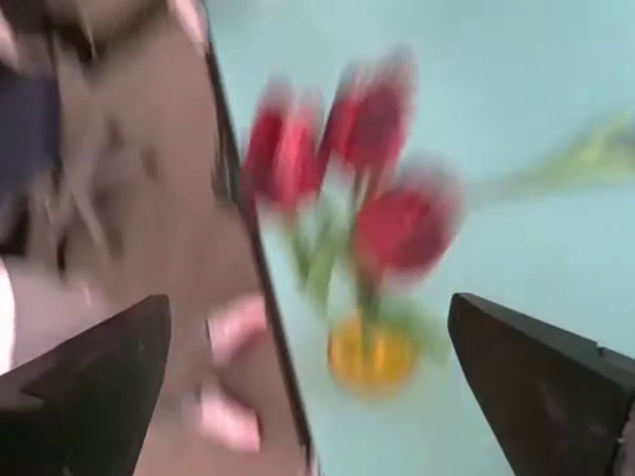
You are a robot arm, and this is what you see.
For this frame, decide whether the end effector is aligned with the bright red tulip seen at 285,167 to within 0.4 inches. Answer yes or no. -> No.
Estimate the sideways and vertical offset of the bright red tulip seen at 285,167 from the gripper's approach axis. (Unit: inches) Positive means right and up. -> (-0.3, 0.9)
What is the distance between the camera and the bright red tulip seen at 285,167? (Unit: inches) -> 6.5
